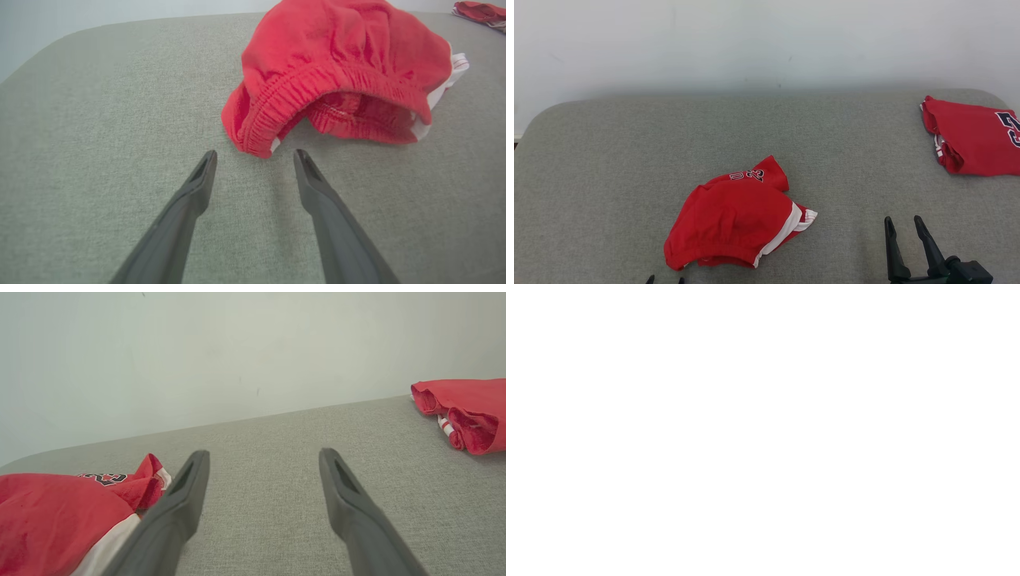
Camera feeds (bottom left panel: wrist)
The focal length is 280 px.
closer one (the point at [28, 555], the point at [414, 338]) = the point at [28, 555]
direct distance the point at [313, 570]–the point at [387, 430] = 220 mm
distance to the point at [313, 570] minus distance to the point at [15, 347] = -517 mm
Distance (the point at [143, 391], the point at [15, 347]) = 333 mm
